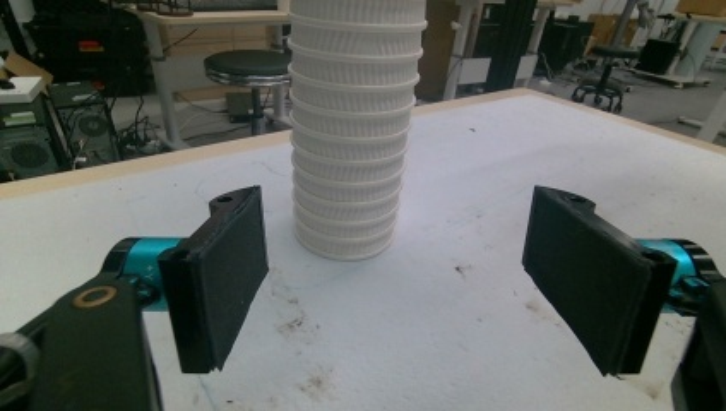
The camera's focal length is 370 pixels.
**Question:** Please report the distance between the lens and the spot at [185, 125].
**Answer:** 1980 millimeters

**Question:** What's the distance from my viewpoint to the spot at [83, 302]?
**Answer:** 61 millimeters

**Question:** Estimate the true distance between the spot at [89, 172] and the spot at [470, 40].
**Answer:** 2337 millimeters

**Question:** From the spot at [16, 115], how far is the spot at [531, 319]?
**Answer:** 1517 millimeters

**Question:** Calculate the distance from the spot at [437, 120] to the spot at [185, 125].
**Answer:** 1827 millimeters

